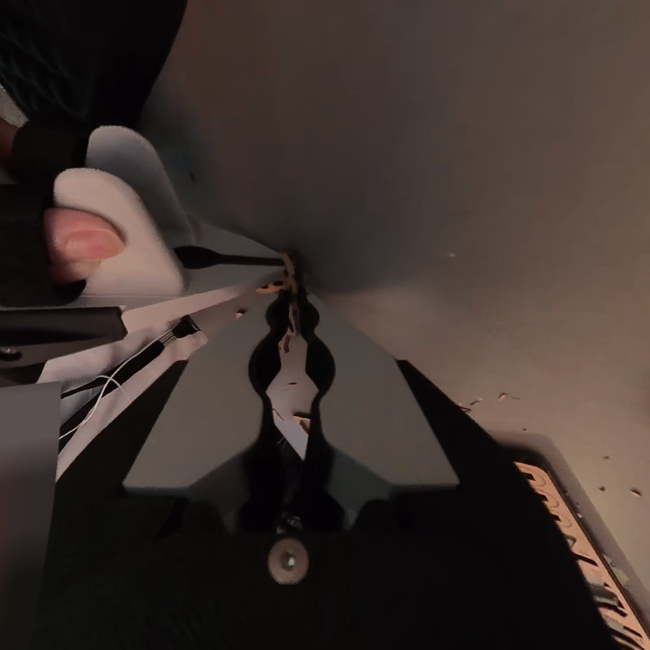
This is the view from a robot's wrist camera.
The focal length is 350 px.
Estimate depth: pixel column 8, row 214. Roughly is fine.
I'd estimate 3 in.
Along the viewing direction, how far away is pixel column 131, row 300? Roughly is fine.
It's roughly 5 in from the lens.
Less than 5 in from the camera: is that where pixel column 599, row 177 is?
yes
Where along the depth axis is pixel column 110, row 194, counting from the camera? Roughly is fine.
The camera is 4 in from pixel column 110, row 194.
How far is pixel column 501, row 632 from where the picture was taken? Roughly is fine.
Estimated at 2 in.
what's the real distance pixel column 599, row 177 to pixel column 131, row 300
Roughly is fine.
Roughly 5 in.
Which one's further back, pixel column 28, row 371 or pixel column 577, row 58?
Pixel column 28, row 371 sits farther back.
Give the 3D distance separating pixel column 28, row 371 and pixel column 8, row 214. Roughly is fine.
Just about 5 in.
